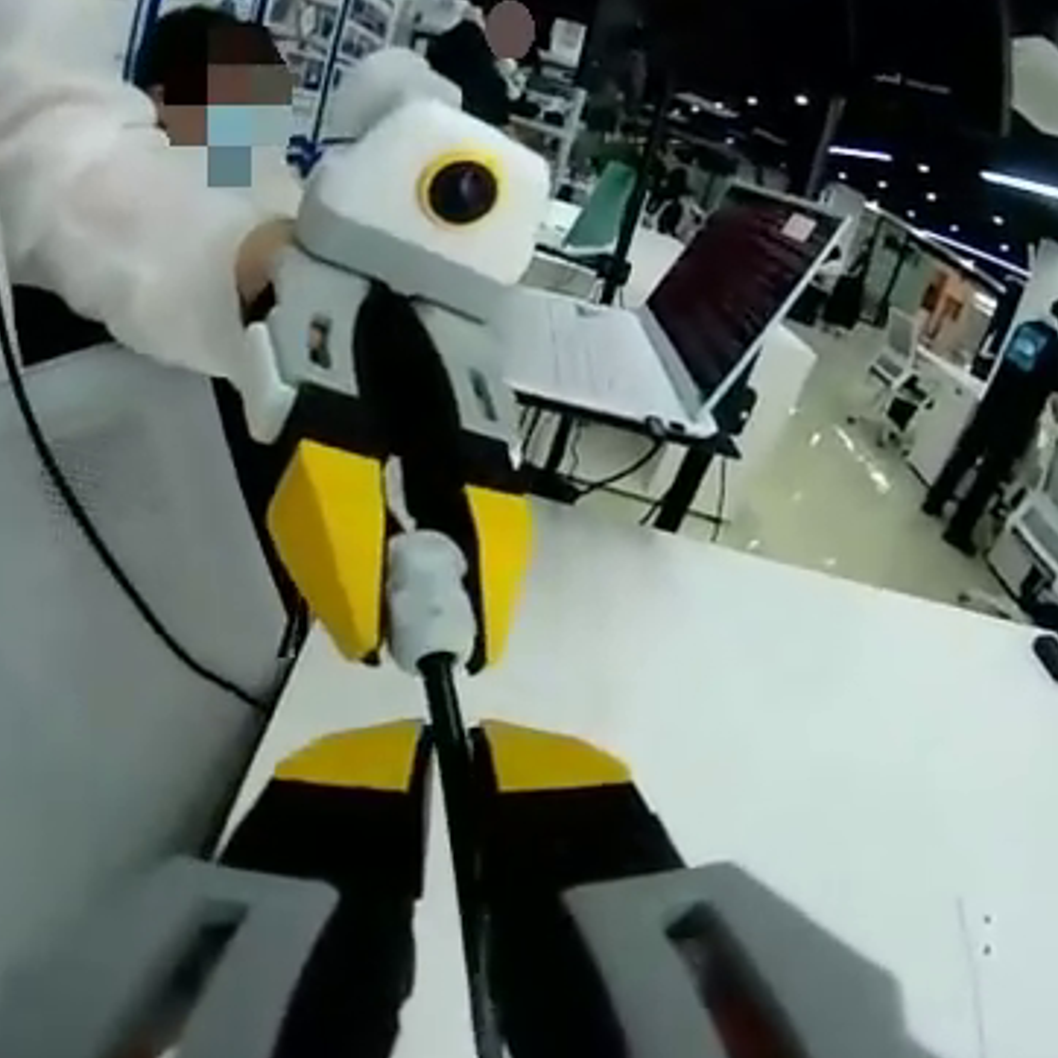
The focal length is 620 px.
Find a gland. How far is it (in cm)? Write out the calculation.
Location: (425, 594)
Edges: (384, 604), (468, 599)
Apparent span = sqrt((468 - 384)**2 + (604 - 599)**2) = 84 px
Real span ~ 1.8 cm
Depth = focal length * real span / apparent span = 620 * 1.8 / 84 = 13.3 cm
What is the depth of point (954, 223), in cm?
427.0
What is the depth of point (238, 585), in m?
0.369
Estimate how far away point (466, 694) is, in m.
0.416
